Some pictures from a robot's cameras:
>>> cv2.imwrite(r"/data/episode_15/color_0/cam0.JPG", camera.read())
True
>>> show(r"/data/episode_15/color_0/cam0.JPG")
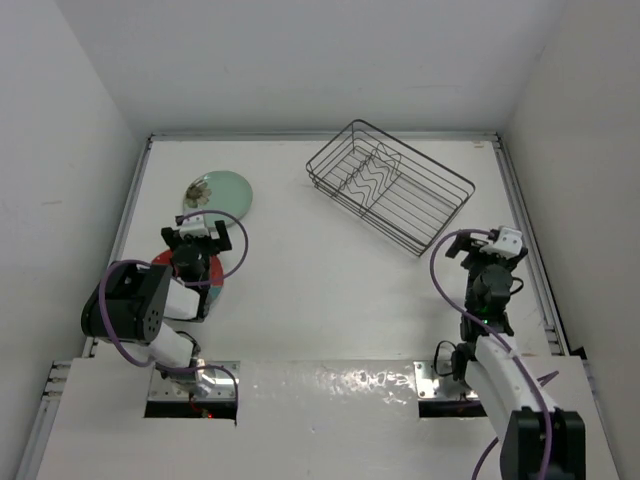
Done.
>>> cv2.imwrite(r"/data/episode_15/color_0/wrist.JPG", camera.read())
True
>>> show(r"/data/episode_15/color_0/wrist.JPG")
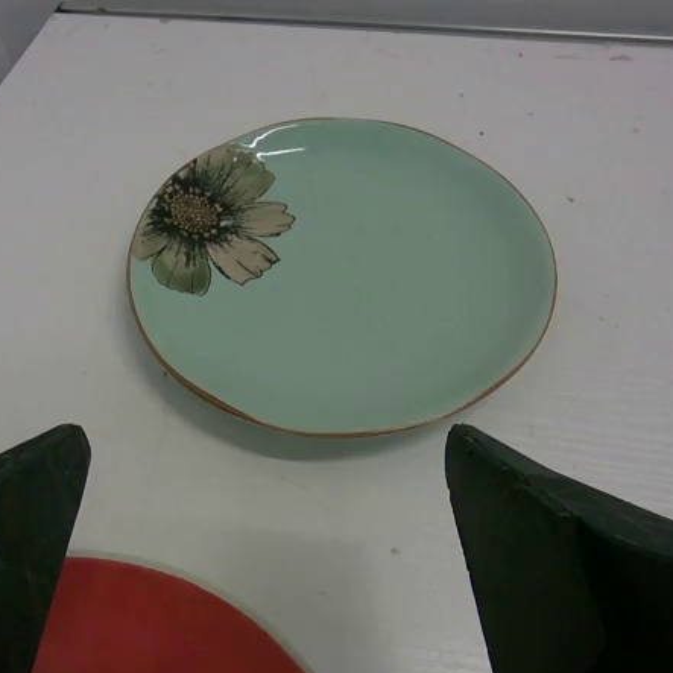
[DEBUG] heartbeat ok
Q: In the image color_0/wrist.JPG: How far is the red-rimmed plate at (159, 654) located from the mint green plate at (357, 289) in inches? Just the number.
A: 7.0
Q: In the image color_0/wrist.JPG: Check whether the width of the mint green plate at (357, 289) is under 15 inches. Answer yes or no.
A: Yes
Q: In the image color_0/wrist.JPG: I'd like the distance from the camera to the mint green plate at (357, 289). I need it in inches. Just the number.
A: 11.3
